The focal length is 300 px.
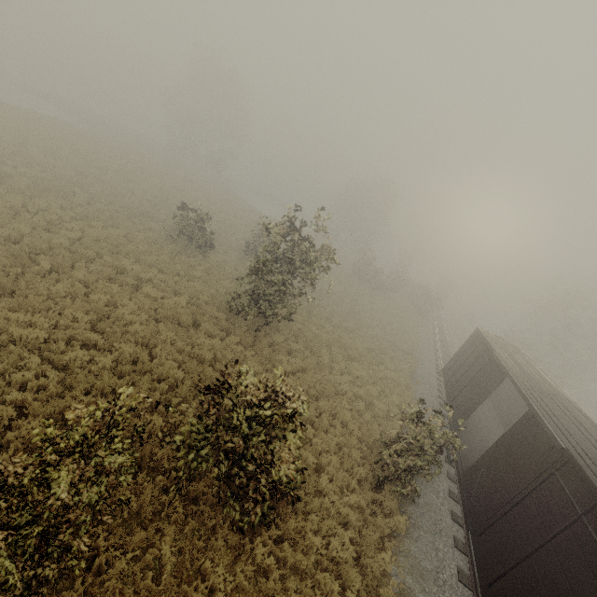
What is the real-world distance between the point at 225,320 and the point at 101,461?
10.1m

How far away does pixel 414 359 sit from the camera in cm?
2270

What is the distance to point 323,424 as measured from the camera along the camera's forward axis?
37.5 feet

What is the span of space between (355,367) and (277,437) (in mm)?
11070

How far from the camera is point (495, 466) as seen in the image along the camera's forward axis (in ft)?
30.3

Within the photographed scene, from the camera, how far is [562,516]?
253 inches

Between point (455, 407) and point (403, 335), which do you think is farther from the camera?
point (403, 335)

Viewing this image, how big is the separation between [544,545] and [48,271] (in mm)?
17505

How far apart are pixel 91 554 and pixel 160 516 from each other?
1440 millimetres

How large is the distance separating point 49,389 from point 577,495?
1272 cm

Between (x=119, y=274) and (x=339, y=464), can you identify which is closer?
(x=339, y=464)

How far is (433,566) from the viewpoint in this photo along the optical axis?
335 inches

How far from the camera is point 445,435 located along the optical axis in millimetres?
9492

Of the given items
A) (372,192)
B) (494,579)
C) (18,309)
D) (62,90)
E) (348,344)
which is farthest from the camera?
(62,90)

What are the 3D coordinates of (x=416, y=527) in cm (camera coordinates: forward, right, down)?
(942, 372, 723)

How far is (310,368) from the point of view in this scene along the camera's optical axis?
14.7m

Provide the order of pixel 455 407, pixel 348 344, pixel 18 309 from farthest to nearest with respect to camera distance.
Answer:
pixel 348 344
pixel 455 407
pixel 18 309

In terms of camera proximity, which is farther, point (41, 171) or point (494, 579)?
point (41, 171)

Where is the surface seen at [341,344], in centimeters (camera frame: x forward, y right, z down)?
(1952, 284, 302)

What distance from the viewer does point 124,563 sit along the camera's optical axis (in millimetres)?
5430

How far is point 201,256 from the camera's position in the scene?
66.6ft

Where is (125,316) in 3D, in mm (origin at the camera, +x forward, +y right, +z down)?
(11406, -6612, 695)
